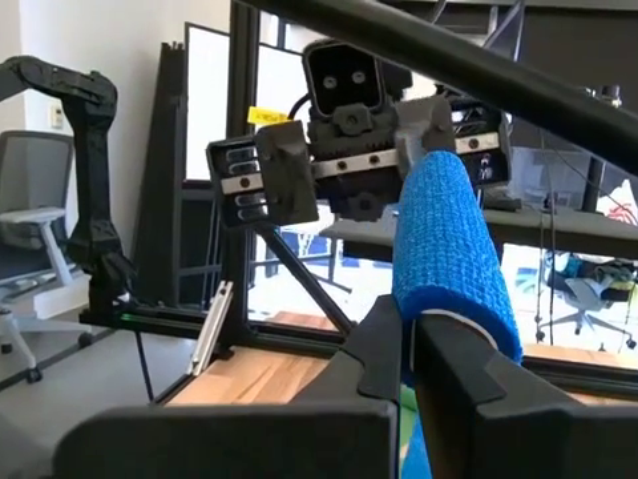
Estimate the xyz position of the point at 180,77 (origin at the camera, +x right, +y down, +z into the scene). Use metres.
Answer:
(-0.865, -1.020, 2.817)

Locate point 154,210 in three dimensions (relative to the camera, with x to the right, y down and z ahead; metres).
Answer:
(-1.024, -0.181, 2.841)

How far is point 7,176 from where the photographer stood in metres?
2.267

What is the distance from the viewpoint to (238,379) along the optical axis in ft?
2.000

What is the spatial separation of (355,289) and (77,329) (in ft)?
5.895

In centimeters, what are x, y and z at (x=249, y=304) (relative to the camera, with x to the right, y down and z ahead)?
(-11.1, 10.5, 72.0)

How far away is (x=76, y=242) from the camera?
2.496ft

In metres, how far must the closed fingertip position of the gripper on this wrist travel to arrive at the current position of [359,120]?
0.170

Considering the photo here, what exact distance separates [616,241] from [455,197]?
0.941 meters

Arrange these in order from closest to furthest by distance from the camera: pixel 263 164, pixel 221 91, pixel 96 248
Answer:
pixel 263 164, pixel 96 248, pixel 221 91

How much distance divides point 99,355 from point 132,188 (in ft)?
3.662

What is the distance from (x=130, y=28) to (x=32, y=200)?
47.96 inches

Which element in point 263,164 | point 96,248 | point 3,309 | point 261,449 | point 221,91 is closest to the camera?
point 261,449

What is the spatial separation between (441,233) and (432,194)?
25mm

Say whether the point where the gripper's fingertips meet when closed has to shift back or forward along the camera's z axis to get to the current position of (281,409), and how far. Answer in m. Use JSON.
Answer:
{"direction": "back", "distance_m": 0.071}

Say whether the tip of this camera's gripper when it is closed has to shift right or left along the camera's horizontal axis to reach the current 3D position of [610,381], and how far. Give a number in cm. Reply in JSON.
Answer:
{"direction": "right", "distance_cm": 42.1}

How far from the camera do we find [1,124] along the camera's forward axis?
2433 millimetres

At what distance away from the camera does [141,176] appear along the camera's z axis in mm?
2934

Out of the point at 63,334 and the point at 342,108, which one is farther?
the point at 63,334

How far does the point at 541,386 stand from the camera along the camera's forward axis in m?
0.060

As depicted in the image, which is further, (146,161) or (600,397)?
(146,161)

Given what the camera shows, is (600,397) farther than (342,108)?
Yes

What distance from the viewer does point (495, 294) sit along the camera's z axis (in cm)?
8.9

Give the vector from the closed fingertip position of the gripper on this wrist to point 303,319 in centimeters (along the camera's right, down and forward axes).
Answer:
(-4.9, 13.1, 70.5)

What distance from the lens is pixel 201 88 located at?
2.563 m

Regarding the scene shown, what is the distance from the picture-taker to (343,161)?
0.258 meters

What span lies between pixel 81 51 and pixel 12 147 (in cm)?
65.5
